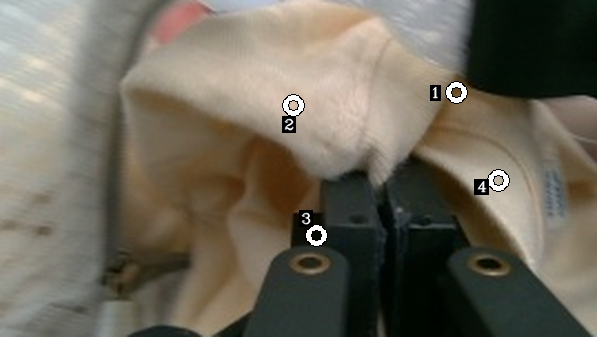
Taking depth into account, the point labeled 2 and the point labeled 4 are 1.8 in apart.
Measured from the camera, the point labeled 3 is 3.7 in away.
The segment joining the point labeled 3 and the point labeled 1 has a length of 1.9 in.
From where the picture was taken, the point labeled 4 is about 3.9 in away.
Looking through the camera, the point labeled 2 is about 4.0 in away.
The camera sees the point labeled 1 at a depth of 4.3 in.
